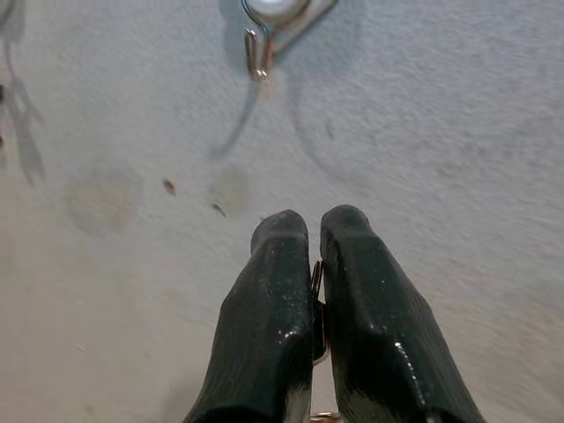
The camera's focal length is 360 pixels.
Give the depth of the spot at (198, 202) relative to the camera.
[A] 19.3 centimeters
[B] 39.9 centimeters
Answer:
[A] 19.3 centimeters
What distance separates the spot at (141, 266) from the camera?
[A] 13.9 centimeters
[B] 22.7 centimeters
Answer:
[B] 22.7 centimeters
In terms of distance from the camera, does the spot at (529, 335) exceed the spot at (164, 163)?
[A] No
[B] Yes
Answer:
[A] No
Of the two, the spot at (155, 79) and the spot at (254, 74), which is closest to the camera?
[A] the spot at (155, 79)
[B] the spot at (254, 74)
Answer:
[B] the spot at (254, 74)
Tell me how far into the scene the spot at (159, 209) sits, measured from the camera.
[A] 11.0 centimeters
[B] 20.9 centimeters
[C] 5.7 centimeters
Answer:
[B] 20.9 centimeters
